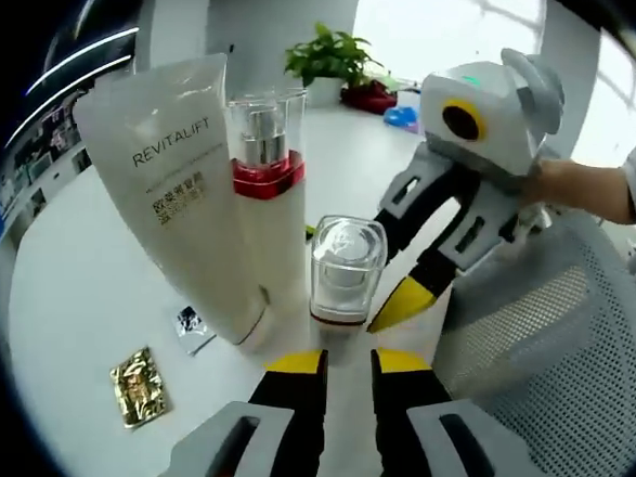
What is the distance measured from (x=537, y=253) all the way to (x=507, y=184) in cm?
9.2

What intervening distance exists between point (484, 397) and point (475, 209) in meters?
0.139

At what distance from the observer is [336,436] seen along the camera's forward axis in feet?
0.380

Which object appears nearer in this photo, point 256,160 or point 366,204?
point 256,160

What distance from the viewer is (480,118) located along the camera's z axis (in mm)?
76

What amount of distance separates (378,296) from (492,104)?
0.182 m

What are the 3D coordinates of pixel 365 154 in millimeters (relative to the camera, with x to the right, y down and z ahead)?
(95, -175, 448)

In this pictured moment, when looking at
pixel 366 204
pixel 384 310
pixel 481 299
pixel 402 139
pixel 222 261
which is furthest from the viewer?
pixel 402 139

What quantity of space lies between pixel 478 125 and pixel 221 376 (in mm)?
231

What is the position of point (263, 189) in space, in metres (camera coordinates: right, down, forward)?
(-0.025, -0.023, 0.103)

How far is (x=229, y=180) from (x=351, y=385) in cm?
15.7

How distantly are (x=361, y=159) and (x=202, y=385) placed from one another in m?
0.432

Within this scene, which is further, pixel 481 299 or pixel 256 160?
pixel 481 299

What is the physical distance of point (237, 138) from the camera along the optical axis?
0.091 meters

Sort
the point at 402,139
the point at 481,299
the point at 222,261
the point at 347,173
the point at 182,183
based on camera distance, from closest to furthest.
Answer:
the point at 182,183 < the point at 222,261 < the point at 481,299 < the point at 347,173 < the point at 402,139

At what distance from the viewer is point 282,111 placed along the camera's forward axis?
0.090 metres

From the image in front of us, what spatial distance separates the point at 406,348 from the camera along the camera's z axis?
6.55 inches

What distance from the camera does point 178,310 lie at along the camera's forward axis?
0.181 meters

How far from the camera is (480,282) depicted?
0.182 metres

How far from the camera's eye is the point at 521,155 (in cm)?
7.4

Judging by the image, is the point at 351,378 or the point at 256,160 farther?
the point at 351,378

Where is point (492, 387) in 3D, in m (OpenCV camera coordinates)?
(0.127, 0.110, 0.106)

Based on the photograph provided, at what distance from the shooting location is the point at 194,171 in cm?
7.2
